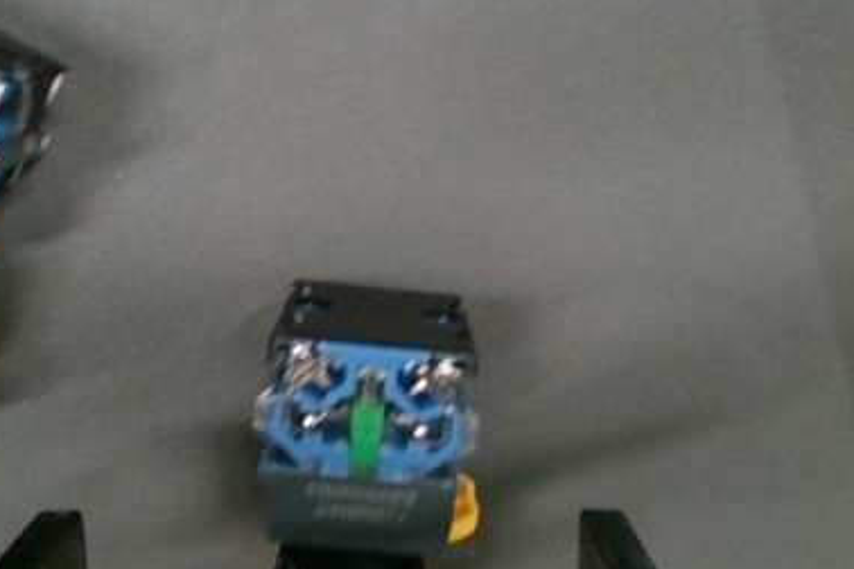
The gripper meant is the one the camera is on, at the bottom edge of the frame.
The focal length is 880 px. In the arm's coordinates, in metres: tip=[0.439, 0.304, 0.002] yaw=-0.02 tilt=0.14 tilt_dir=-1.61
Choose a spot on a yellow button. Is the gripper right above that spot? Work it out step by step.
Yellow button: pixel (360, 450)
Where the gripper would land: (314, 553)
Offset right in the image ~ 0.009 m
Offset up in the image ~ 0.025 m
Image right, in the arm's axes = (cos(yaw), sin(yaw)) = (cos(-0.02), sin(-0.02)) = (1.000, -0.020)
Image up, in the arm's axes = (-sin(yaw), cos(yaw)) = (0.020, 1.000)
Move = offset right * image right + offset up * image up = 0.009 * (1.000, -0.020) + 0.025 * (0.020, 1.000) = (0.009, 0.025) m
Target = tip + move = (0.439, 0.304) + (0.009, 0.025) = (0.448, 0.329) m
Length of the move = sqrt(0.009**2 + 0.025**2) = 0.027 m
Lined up (within 0.02 m)? 0.027 >= 0.02, so no
